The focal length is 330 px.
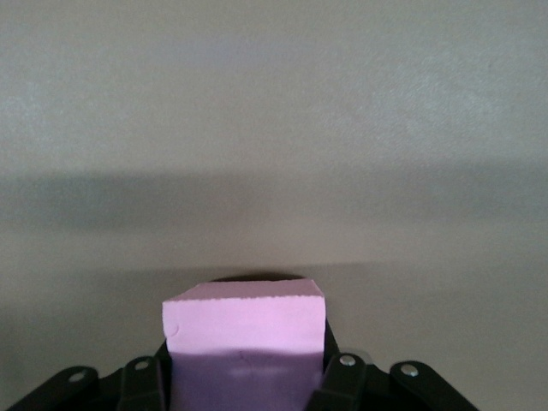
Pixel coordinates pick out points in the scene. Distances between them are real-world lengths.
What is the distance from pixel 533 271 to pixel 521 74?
0.105 meters

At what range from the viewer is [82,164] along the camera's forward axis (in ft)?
0.556

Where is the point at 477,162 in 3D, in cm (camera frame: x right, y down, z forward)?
(10.5, -2.3, 17.1)

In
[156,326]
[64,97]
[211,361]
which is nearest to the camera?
[211,361]

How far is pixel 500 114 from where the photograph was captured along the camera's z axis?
0.167 meters

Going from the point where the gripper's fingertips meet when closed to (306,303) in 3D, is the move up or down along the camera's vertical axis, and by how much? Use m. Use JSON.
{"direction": "up", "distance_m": 0.026}

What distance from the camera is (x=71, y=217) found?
6.84 inches

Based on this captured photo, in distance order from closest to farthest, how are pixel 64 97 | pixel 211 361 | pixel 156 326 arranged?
pixel 211 361, pixel 64 97, pixel 156 326

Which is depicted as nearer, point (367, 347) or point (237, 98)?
point (237, 98)

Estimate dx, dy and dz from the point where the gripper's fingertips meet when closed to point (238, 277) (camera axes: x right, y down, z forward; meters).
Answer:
(-0.010, -0.021, 0.017)

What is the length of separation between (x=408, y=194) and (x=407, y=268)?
4.1 centimetres

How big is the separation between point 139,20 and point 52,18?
42 mm

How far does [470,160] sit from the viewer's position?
6.74 inches

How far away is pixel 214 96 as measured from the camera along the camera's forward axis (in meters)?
0.165

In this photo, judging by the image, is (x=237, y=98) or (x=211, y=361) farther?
(x=237, y=98)

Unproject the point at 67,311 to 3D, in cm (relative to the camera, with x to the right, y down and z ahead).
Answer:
(-11.6, 5.8, 18.3)

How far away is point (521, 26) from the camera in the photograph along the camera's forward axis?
0.161 meters

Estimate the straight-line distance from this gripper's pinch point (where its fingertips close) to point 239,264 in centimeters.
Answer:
3.4

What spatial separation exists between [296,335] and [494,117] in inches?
5.81

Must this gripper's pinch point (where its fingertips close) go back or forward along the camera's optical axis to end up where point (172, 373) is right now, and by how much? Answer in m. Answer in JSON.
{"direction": "back", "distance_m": 0.043}

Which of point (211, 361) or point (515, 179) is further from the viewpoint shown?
point (515, 179)

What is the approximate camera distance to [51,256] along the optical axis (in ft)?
0.581

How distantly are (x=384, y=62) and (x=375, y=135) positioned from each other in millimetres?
36

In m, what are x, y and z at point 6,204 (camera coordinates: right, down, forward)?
(-0.142, -0.001, 0.172)

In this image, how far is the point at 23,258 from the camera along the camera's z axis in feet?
0.582

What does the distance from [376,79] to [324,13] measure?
4.1 centimetres

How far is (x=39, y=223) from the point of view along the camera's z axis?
174mm
